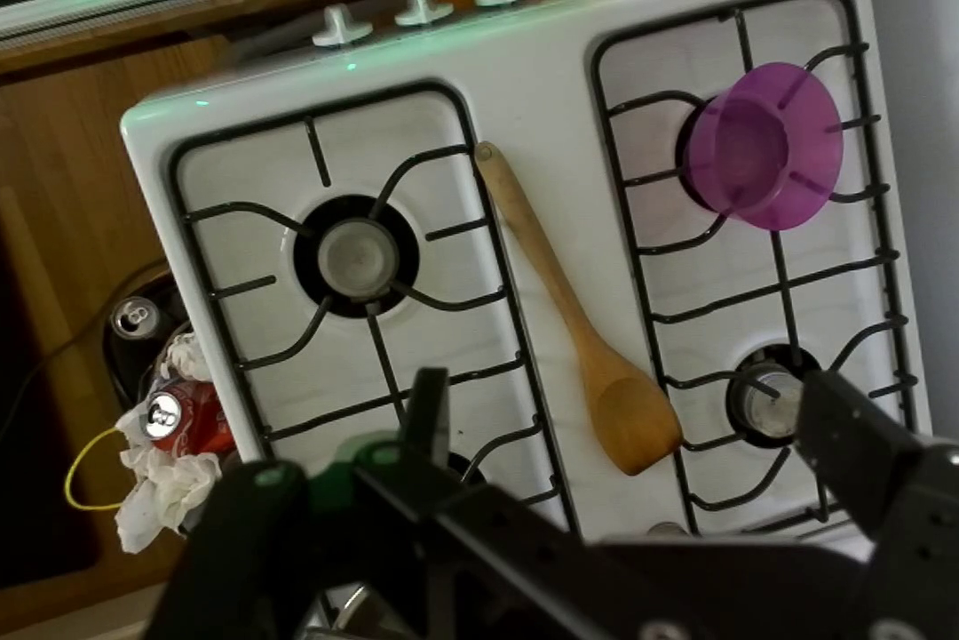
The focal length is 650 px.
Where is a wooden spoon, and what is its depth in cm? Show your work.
Position in the image: (637, 428)
Opposite edges: (475, 156), (657, 460)
Size in pixels = sqrt((657 - 475)**2 + (460 - 156)**2) = 354 px
Physical size ~ 29.9 cm
Depth = focal length * physical size / size in pixels = 650 * 29.9 / 354 = 54.9 cm
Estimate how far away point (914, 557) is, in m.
0.084
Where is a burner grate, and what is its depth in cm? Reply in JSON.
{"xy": [853, 50], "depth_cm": 53.9}
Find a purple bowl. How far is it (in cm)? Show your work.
Position in the image: (766, 140)
Opposite edges: (743, 220), (794, 66)
Size in pixels = sqrt((794 - 743)**2 + (220 - 66)**2) = 162 px
Physical size ~ 12.2 cm
Depth = focal length * physical size / size in pixels = 650 * 12.2 / 162 = 49.0 cm
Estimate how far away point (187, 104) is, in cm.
48.5
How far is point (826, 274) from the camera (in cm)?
57.4
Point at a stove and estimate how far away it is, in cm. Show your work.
Position in the image: (356, 276)
Opposite edges: (199, 333), (901, 233)
Size in pixels = sqrt((901 - 199)**2 + (333 - 233)**2) = 709 px
Physical size ~ 59.8 cm
Depth = focal length * physical size / size in pixels = 650 * 59.8 / 709 = 54.8 cm
